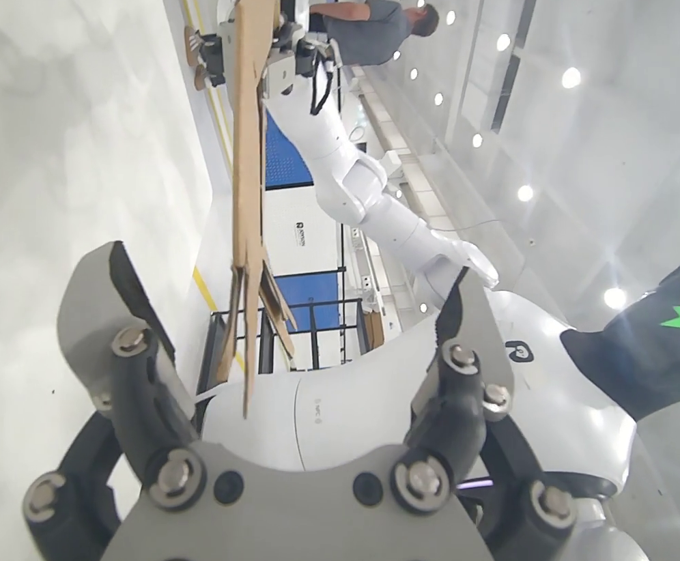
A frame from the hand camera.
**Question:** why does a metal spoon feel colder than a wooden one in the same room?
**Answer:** metal conducts heat away from your hand faster than wood does.

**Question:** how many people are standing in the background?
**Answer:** just one

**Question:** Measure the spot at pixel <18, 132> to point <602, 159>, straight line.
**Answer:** 3.98 m

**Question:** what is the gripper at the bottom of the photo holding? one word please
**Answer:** nothing

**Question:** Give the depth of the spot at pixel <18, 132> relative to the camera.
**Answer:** 0.20 m

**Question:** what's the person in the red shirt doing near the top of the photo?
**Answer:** the shirt is dark grey, not red

